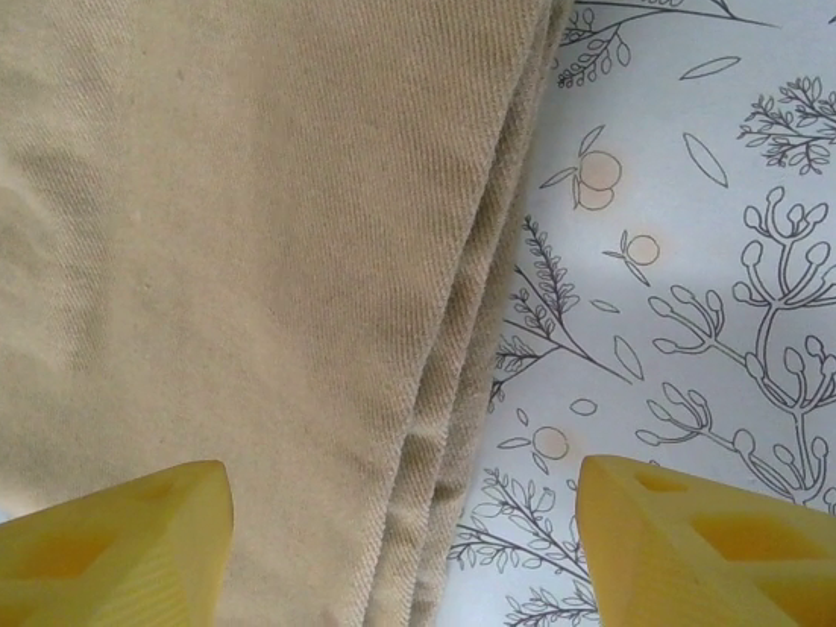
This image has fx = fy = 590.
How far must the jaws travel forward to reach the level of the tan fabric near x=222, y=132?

3.5 inches

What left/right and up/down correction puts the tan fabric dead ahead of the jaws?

1.9 inches left, then 1.4 inches up

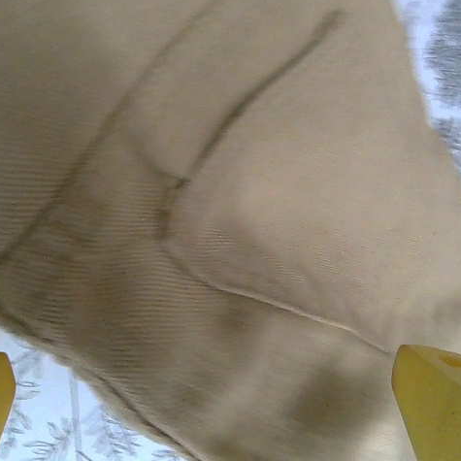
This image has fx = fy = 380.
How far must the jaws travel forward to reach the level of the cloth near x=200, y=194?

2.7 inches

